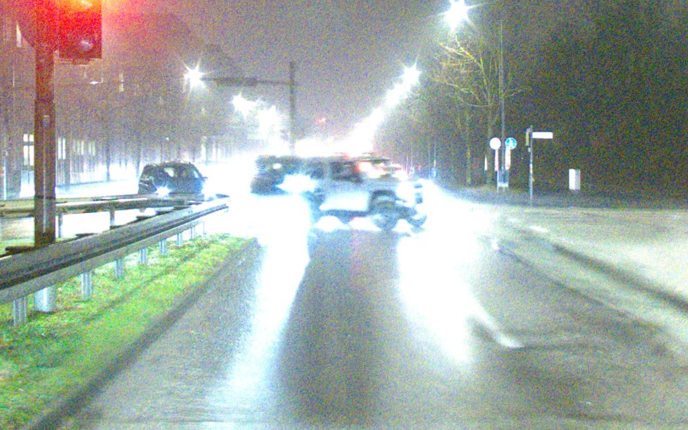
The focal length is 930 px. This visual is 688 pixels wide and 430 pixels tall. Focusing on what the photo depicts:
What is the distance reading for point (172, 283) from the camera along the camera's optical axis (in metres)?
10.8

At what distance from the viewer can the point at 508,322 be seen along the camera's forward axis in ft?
31.6

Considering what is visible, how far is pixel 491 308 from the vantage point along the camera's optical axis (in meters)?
10.5

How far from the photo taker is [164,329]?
28.4 feet

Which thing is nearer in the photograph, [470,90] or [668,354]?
[668,354]

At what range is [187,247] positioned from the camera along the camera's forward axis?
14905 millimetres

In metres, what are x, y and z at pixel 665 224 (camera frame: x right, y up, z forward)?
(8.26, -0.23, 23.70)

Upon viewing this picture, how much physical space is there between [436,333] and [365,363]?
1.52 meters

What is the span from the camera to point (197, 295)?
34.6 feet

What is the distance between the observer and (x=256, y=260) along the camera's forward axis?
15509mm

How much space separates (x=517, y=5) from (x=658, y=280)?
44.2 meters

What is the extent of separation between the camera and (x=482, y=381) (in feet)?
22.8

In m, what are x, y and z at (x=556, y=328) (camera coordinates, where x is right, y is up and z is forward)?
(2.11, -1.07, 9.23)

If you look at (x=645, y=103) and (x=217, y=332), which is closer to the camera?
(x=217, y=332)

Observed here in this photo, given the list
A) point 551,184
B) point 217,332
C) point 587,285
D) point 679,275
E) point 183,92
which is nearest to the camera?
point 217,332

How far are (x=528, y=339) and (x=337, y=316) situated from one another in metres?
2.23

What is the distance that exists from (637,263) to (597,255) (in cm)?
158

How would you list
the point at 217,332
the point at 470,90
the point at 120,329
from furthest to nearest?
the point at 470,90 > the point at 217,332 > the point at 120,329

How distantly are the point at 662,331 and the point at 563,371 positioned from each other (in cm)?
222

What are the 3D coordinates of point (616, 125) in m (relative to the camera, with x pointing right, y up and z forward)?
(20.85, 6.52, 70.44)

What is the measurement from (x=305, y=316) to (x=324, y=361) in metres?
2.18

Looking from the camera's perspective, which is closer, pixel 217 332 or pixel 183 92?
pixel 217 332

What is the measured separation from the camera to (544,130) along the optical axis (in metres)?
45.7
